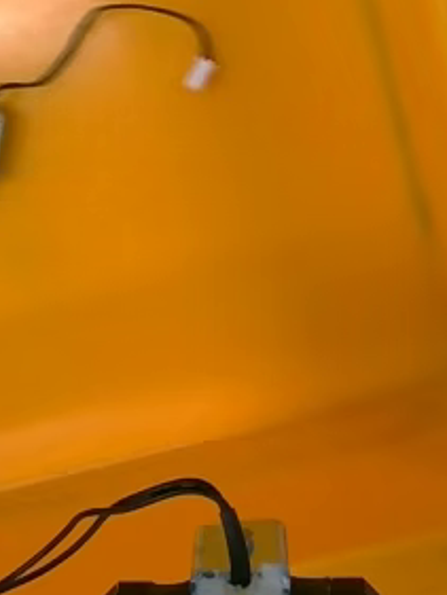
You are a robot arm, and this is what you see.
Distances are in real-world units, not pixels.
The point at <75, 123> and the point at <90, 500> sit about 11.2 cm from each other.
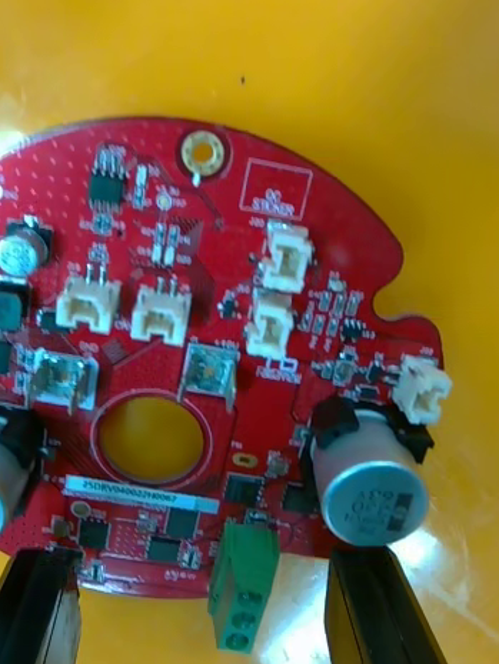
The point at <149, 264> and the green connector block @ <239, 589> sit about 5.5 cm from each other.
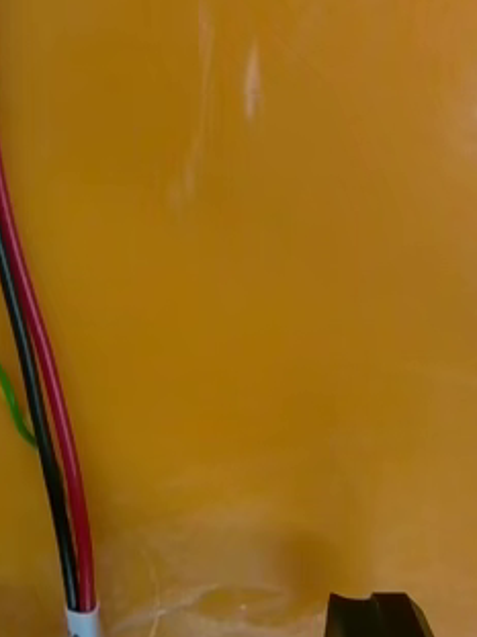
The point at <29, 316> and the point at <416, 336> sit about 4.9 cm from each other.
